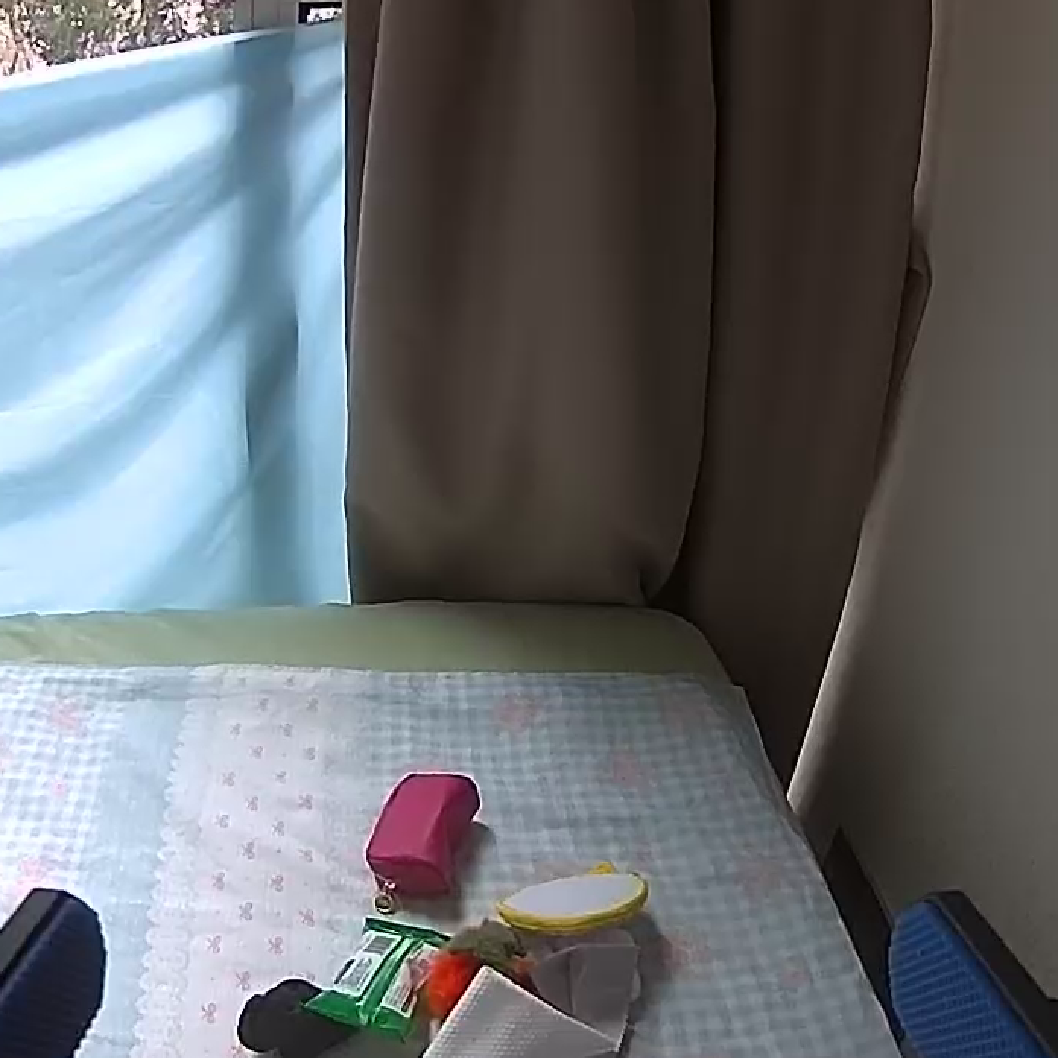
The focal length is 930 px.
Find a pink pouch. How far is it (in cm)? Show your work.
Pixel: (423, 833)
Endpoints: (395, 902), (452, 772)
Apparent size = √((452 - 395)² + (902 - 772)²) = 142 px
Physical size ≈ 11.5 cm
Distance from the camera = focal length · physical size / apparent size = 930 · 11.5 / 142 = 75.3 cm
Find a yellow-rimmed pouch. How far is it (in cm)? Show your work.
Pixel: (575, 900)
Endpoints: (499, 920), (649, 888)
Apparent size = √((649 - 499)² + (920 - 888)²) = 153 px
Physical size ≈ 11.2 cm
Distance from the camera = focal length · physical size / apparent size = 930 · 11.2 / 153 = 68.1 cm
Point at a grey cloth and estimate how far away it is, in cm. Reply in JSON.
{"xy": [601, 990], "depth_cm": 60.9}
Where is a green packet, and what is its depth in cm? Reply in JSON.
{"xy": [382, 973], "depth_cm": 61.4}
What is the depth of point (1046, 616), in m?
0.663
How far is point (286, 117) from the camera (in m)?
0.937
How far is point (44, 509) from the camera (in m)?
1.163
